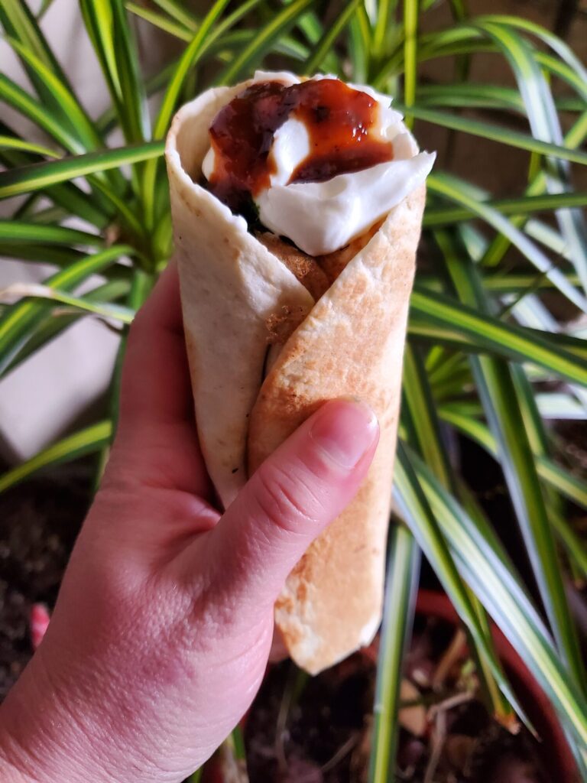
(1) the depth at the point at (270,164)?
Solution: 205 millimeters
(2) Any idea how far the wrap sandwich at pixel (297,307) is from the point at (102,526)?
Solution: 99 millimeters
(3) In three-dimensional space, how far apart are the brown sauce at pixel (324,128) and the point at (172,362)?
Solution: 123 millimeters
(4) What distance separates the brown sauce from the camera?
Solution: 206 millimeters
